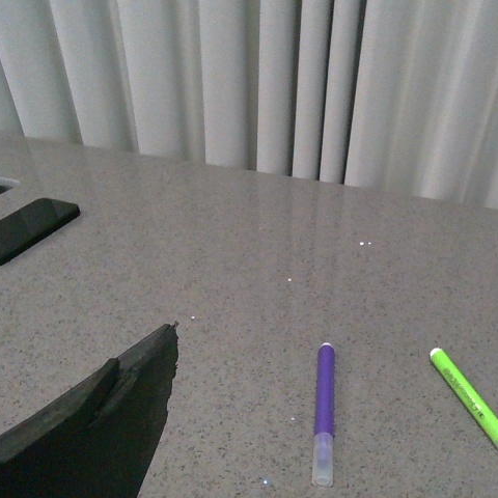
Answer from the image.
If someone accidentally deleted half the image and the green marker at (482, 425) survived, which half went, right or left? Return JSON.

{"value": "left"}

If the purple pen at (325, 410) and the green marker at (482, 425) traded places, would the green marker at (482, 425) end up to the left or right of the purple pen at (325, 410)? Return JSON.

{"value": "left"}

